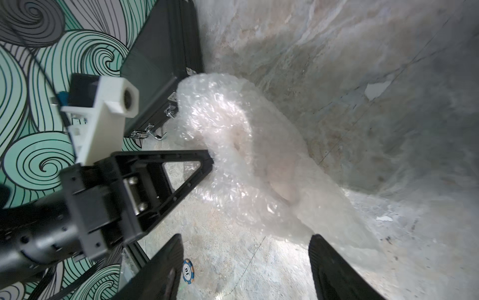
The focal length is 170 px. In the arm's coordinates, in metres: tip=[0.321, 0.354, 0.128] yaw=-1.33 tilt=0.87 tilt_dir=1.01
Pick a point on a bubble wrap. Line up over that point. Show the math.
Bubble wrap: at (247, 136)
Going straight down, the gripper lands at: (315, 207)
Offset right in the picture ≈ -0.015 m
Offset up in the picture ≈ 0.062 m
Picture right, in the arm's axes = (cos(yaw), sin(yaw)) = (cos(-1.33), sin(-1.33)) = (0.238, -0.971)
Picture up, in the arm's axes = (-sin(yaw), cos(yaw)) = (0.971, 0.238)
Move = offset right × picture right + offset up × picture up = -0.015 × (0.238, -0.971) + 0.062 × (0.971, 0.238) = (0.057, 0.029) m
Goal = tip + move = (0.321, 0.354) + (0.057, 0.029) = (0.378, 0.383) m
Distance to move = √(0.057² + 0.029²) = 0.064 m
Lined up before moving (within 0.02 m)? 0.064 ≥ 0.02, so no
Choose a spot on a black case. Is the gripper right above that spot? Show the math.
Black case: at (165, 51)
Going straight down, the gripper lands at: (315, 207)
Offset right in the picture ≈ -0.235 m
Offset up in the picture ≈ 0.243 m
Picture right, in the arm's axes = (cos(yaw), sin(yaw)) = (cos(-1.33), sin(-1.33)) = (0.238, -0.971)
Picture up, in the arm's axes = (-sin(yaw), cos(yaw)) = (0.971, 0.238)
Move = offset right × picture right + offset up × picture up = -0.235 × (0.238, -0.971) + 0.243 × (0.971, 0.238) = (0.180, 0.286) m
Goal = tip + move = (0.321, 0.354) + (0.180, 0.286) = (0.501, 0.640) m
Distance to move = √(0.180² + 0.286²) = 0.338 m
Lined up (within 0.02 m)? 0.338 ≥ 0.02, so no
